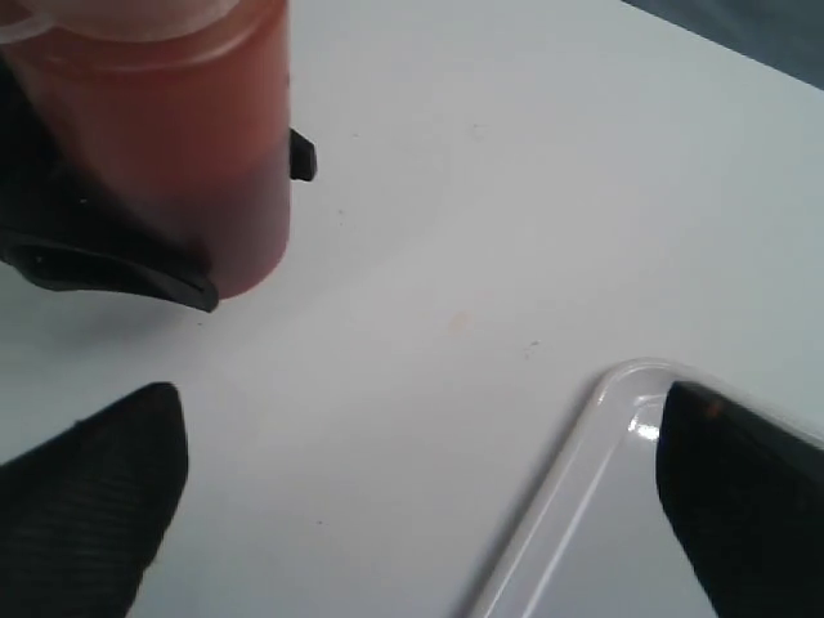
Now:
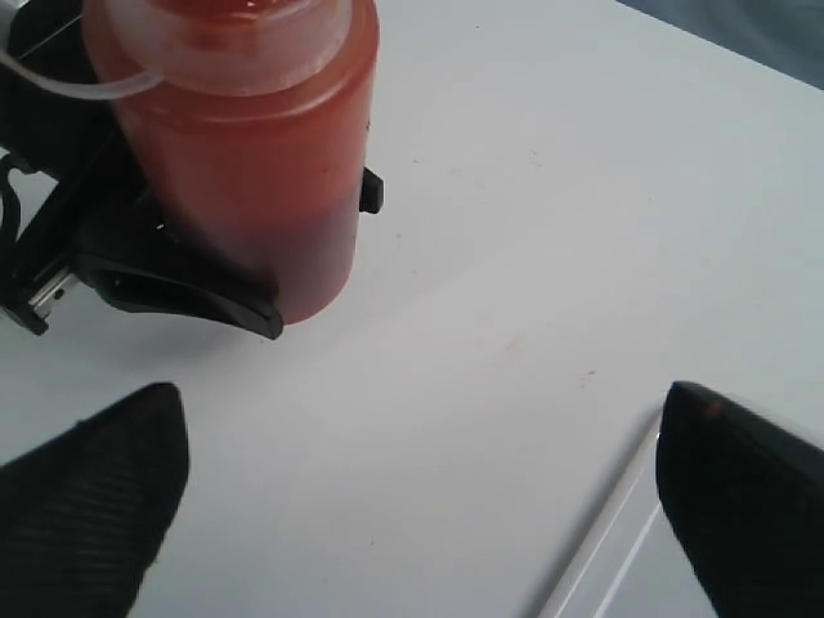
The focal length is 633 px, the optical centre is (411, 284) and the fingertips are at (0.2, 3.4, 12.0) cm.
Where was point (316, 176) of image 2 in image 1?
[235, 134]
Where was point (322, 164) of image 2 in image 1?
[240, 119]
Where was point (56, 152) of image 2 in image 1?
out of view
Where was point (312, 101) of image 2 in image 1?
[220, 46]
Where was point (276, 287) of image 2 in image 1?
[208, 258]
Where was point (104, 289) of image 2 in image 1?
[25, 266]
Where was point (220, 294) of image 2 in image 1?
[149, 266]
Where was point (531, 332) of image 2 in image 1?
[476, 306]
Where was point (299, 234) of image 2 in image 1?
[225, 200]
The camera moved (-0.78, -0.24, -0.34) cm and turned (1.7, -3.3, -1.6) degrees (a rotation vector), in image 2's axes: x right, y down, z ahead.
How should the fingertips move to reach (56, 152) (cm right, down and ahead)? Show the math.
In image 1: out of view, so can't triangulate
Depth ≈ 23.9 cm
Right of the camera = (x − centre x) × depth ÷ focal length = (56 − 411) × 23.9 ÷ 633 = -13.4 cm
Down from the camera = (y − centre y) × depth ÷ focal length = (152 − 284) × 23.9 ÷ 633 = -5.0 cm
From the fingertips = (right, down, depth) − fingertips = (-13.4, -5.0, 23.9) − (0.2, 3.4, 12.0) = (-13.6, -8.4, 11.9) cm
If I closed now, would that point be between the fingertips? no
